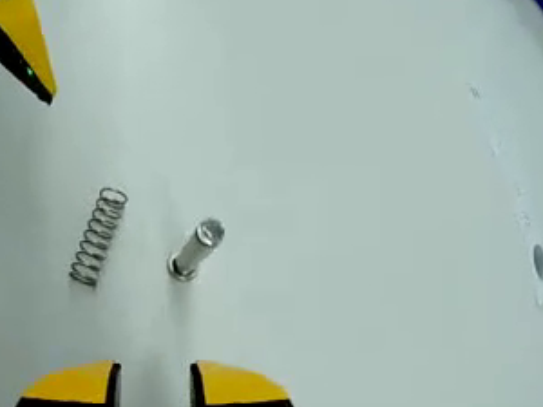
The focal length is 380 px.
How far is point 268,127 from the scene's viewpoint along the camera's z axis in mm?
263

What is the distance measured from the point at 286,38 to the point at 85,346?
283mm

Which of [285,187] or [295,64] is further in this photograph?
[295,64]

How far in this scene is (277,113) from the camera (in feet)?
0.890

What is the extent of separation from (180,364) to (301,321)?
7.4 cm

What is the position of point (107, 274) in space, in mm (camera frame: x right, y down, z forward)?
(-83, 38, 182)

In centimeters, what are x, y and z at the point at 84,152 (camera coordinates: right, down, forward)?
(-10.8, -3.0, 20.2)

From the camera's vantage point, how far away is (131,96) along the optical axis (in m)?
0.230

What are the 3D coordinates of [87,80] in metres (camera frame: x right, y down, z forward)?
(-0.119, -0.083, 0.223)

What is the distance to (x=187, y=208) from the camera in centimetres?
21.4

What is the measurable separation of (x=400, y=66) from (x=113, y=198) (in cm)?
31.8

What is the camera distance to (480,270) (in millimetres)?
299

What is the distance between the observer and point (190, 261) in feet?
0.563

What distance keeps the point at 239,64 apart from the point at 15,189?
18.5cm

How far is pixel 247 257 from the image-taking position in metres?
0.218

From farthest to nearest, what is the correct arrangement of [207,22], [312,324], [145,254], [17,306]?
[207,22], [312,324], [145,254], [17,306]

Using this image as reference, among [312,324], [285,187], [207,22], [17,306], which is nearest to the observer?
[17,306]

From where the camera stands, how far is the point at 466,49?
0.477 m

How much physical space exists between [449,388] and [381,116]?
224 mm

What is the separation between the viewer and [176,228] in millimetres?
207

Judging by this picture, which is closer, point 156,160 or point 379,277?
point 156,160

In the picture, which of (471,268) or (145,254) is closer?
(145,254)

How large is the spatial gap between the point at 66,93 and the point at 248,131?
0.125 meters
